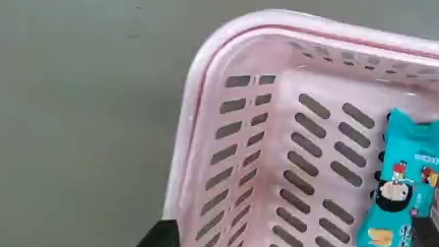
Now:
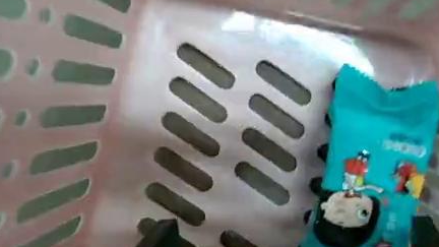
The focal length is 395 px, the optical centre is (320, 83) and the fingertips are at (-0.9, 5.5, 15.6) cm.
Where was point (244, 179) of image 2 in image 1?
[335, 171]
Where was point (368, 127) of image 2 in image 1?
[407, 146]
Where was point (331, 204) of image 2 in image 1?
[385, 188]
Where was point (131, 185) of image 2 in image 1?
[276, 171]
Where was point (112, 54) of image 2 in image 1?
[267, 105]
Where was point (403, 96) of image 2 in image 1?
[428, 128]
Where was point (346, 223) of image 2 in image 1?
[393, 198]
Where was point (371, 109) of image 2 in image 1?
[409, 135]
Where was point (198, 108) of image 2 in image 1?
[310, 130]
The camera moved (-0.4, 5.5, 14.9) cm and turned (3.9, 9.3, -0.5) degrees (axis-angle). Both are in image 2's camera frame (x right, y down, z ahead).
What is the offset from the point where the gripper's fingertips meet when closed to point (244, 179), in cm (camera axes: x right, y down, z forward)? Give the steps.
Same point in image 1: (335, 171)
Lens distortion: small, but the shift is too small to rely on once the turn is undone
Depth ≈ 20.5 cm
Right of the camera = (x - centre x) · depth / focal length = (244 - 320) · 20.5 / 395 = -3.9 cm
Down from the camera = (y - centre y) · depth / focal length = (179 - 83) · 20.5 / 395 = 5.0 cm
Offset = (right, down, depth) - fingertips = (-3.9, 5.0, 20.5) - (-0.9, 5.5, 15.6) = (-3.0, -0.5, 4.9) cm
Between the fingers? no
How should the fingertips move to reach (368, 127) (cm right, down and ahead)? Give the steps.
Same point in image 1: (407, 146)
Lens distortion: small
With the camera's turn undone = (407, 146) rotated by (-3.9, -9.3, 0.5) degrees = (342, 173)
Parallax in y = 173 - 127 = 46 px
Pixels from centre = 173 - 83 = 90 px
Depth = (focal length · move down - pixels from centre · move ahead) / parallax = (395 · 5.5 - 90 · 14.9) / 46 = (2172.5 - 1341) / 46 = 831.5 / 46 = 18.1 cm
Right of the camera = (x - centre x) · depth / focal length = (368 - 320) · 18.1 / 395 = 2.2 cm
Down from the camera = (y - centre y) · depth / focal length = (127 - 83) · 18.1 / 395 = 2.0 cm
Offset = (right, down, depth) - fingertips = (2.2, 2.0, 18.1) - (-0.9, 5.5, 15.6) = (3.1, -3.5, 2.5) cm
Between the fingers? no
